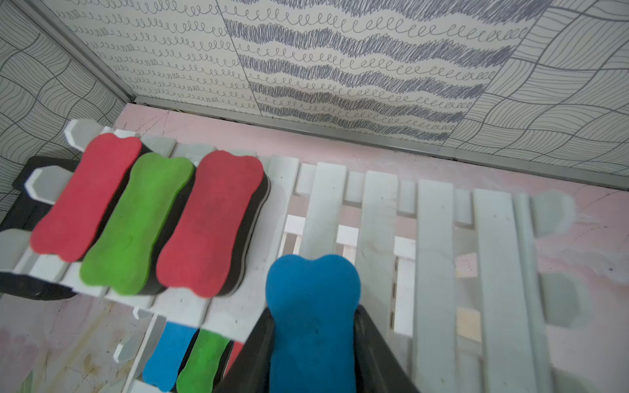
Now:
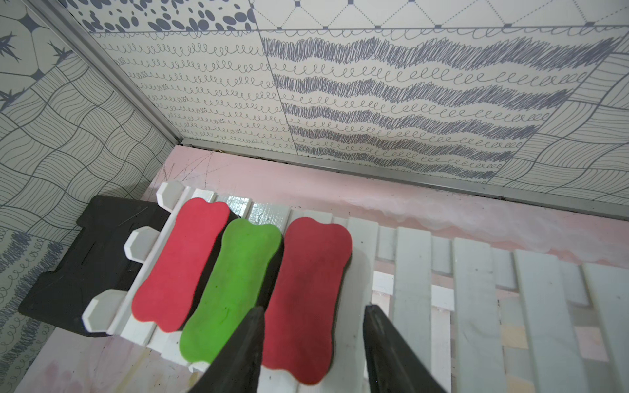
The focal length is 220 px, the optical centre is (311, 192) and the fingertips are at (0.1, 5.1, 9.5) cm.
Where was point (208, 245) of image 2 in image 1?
[116, 179]
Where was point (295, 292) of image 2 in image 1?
[202, 219]
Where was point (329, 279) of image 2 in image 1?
[236, 206]
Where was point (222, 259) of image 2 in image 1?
[129, 192]
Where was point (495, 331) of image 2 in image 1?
[388, 249]
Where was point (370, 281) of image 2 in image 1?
[285, 212]
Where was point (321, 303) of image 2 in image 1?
[227, 227]
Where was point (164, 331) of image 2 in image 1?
[66, 261]
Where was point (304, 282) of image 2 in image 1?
[211, 209]
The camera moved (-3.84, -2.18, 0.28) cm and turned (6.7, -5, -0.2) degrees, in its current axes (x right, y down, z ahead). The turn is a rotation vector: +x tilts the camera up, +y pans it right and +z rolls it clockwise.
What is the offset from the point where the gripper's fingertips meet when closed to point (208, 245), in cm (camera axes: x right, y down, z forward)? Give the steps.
Same point in image 1: (116, 179)
Lens distortion: small
With the camera's turn undone = (116, 179) rotated by (-6.7, 5, 0.2) degrees = (148, 204)
Parallax in x = 148 - 208 = -60 px
Pixels from centre = 148 - 311 = -163 px
Depth = (focal length · move right - pixels from centre · move ahead) / parallax = (220 · (-3.84) - (-163) · 0.28) / (-60) = (-844.8 - (-45.64)) / (-60) = -799.16 / (-60) = 13.3 cm
Right of the camera ≈ -6.2 cm
Down from the camera ≈ 3.0 cm
Offset = (right, down, depth) - fingertips = (-6.2, 3.0, 13.3) - (0.1, 5.1, 9.5) = (-6.3, -2.1, 3.8) cm
Is that point where the fingertips would close? no
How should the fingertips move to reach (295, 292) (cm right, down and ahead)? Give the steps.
Same point in image 1: (202, 219)
Lens distortion: small
With the camera's turn undone = (202, 219) rotated by (-6.7, 5, 0.2) degrees = (223, 244)
Parallax in x = 223 - 295 = -72 px
Pixels from centre = 223 - 311 = -88 px
Depth = (focal length · move right - pixels from centre · move ahead) / parallax = (220 · (-3.84) - (-88) · 0.28) / (-72) = (-844.8 - (-24.64)) / (-72) = -820.16 / (-72) = 11.4 cm
Right of the camera ≈ -0.8 cm
Down from the camera ≈ 4.8 cm
Offset = (right, down, depth) - fingertips = (-0.8, 4.8, 11.4) - (0.1, 5.1, 9.5) = (-0.9, -0.3, 1.9) cm
Is that point where the fingertips would close? no
